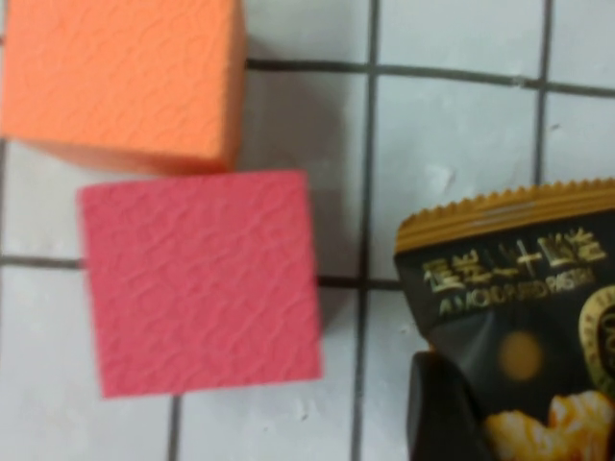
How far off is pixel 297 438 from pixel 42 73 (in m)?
0.087

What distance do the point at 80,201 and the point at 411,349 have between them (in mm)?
77

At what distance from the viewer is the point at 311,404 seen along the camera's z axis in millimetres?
126

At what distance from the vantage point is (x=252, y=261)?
0.295 ft

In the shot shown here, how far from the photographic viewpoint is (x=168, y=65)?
9.1cm

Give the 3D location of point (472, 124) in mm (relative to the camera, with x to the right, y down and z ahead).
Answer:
(39, -25, 130)

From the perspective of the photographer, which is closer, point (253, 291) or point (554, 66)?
point (253, 291)

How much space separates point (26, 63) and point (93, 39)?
0.036 ft

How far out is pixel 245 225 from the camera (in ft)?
0.295

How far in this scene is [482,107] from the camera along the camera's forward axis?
0.130 metres

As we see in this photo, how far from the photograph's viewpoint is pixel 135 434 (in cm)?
12.3

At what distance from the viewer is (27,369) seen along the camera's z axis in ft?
0.398

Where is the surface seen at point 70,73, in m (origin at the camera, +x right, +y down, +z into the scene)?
(-0.035, -0.025, 0.090)

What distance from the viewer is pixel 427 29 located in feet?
0.423

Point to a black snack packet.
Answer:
(519,289)

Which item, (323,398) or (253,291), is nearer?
(253,291)

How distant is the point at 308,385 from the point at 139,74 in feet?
0.240
